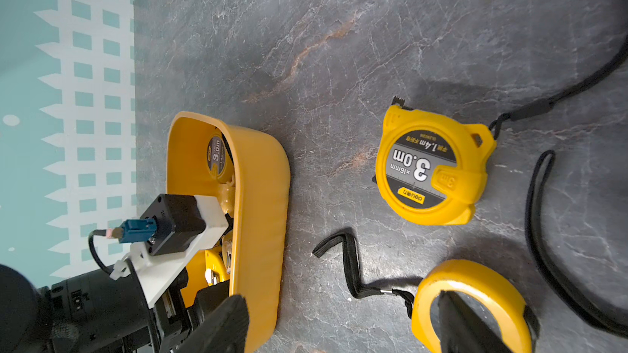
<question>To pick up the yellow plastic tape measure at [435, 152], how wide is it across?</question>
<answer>6 cm</answer>
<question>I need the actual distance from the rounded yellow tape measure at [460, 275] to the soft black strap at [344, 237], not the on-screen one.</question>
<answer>10 cm</answer>
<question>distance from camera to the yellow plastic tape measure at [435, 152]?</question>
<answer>14 cm</answer>
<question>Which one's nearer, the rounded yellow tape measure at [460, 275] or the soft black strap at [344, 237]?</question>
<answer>the rounded yellow tape measure</answer>
